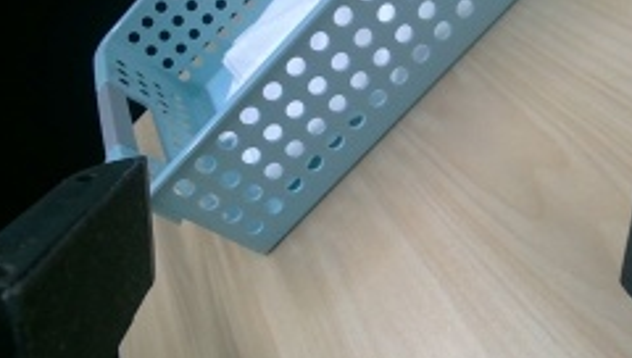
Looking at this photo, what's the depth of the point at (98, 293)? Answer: ~0.079 m
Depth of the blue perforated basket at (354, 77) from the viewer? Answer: ~0.269 m
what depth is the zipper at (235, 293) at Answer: I can't spot any zipper.
